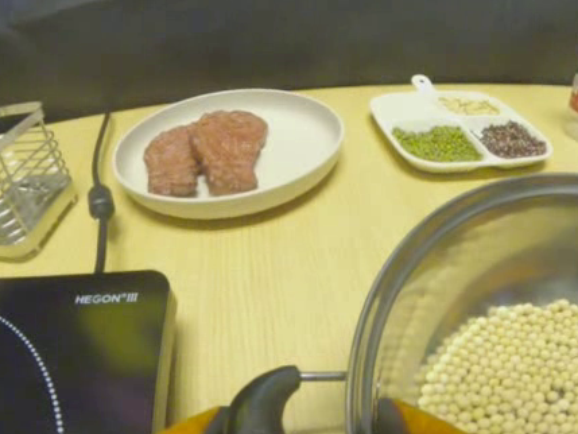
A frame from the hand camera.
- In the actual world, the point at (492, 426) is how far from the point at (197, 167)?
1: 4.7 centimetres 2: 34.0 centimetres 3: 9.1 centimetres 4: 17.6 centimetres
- 2
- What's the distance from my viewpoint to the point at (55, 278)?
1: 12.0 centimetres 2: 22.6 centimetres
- 2
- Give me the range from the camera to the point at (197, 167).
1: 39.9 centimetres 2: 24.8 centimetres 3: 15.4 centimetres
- 1
